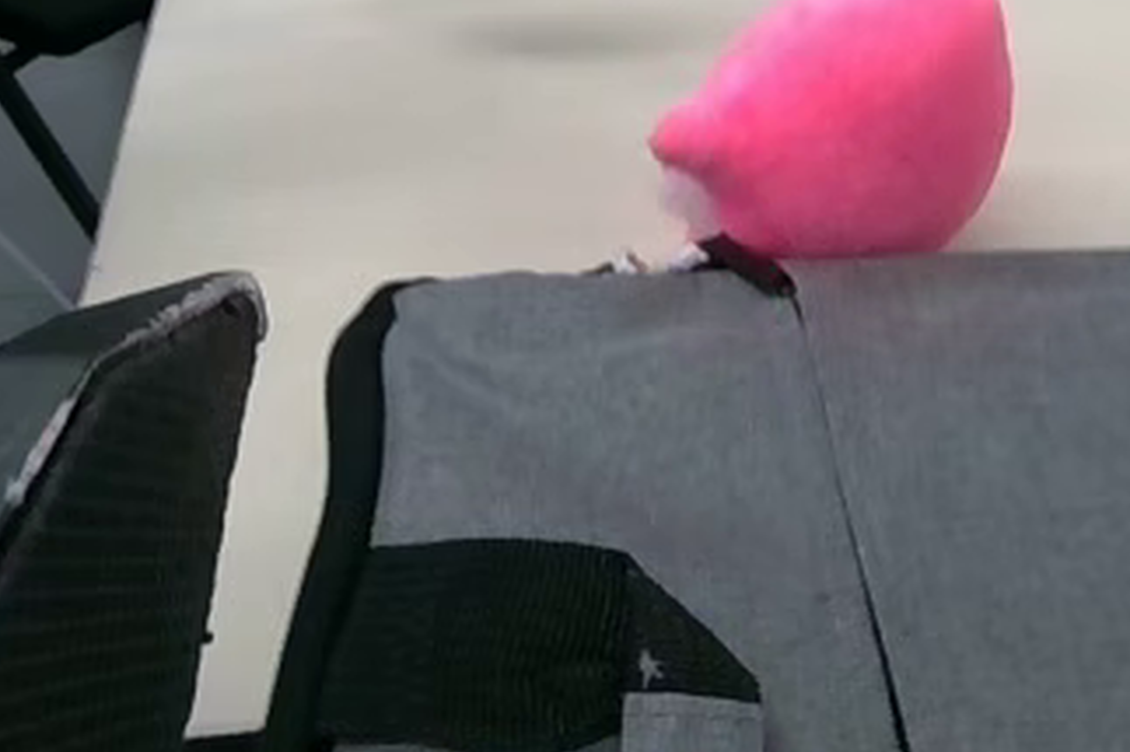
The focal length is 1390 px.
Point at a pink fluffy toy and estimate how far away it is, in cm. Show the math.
Location: (848, 127)
Edges: (667, 115), (1010, 94)
Apparent span = √((1010 − 667)² + (115 − 94)²) = 344 px
Physical span ≈ 7.7 cm
Depth = focal length × physical span / apparent span = 1390 × 7.7 / 344 = 31.1 cm
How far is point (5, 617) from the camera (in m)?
0.063
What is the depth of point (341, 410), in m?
0.288
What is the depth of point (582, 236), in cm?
36.9
